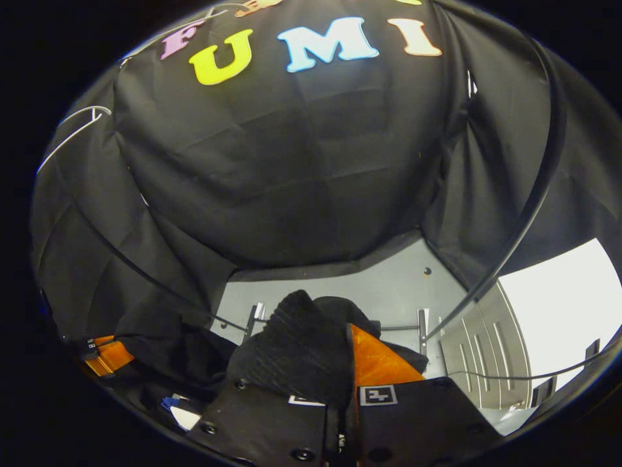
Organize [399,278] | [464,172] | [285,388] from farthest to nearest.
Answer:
[399,278] → [464,172] → [285,388]

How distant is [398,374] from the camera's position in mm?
69

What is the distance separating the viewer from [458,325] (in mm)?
455

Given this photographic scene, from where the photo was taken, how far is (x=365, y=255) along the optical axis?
3.779 feet

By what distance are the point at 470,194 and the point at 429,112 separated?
46.2cm

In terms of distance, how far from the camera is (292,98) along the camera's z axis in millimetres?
631

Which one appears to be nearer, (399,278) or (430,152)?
(430,152)

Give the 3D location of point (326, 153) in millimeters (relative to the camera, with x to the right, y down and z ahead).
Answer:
(52, -355, 767)

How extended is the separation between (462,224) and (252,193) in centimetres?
101.9

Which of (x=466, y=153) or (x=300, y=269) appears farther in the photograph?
(x=300, y=269)

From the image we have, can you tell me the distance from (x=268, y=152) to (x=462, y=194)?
90.6 centimetres

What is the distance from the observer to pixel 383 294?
37.14 inches

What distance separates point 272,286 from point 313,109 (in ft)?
3.23

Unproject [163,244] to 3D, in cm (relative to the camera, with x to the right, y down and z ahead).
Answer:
(-88.2, 6.0, 101.5)

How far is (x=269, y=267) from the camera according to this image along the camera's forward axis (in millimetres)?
1217

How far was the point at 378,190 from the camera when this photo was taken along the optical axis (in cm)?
86.8

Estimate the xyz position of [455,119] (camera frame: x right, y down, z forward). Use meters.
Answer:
(0.576, -0.559, 0.598)

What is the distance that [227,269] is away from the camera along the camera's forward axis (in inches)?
47.61

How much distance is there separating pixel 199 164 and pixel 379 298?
109.3 centimetres

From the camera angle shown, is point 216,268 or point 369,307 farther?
point 216,268

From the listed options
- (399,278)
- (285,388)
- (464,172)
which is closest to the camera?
(285,388)

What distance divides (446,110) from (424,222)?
0.74 metres

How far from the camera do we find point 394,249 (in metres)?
1.14
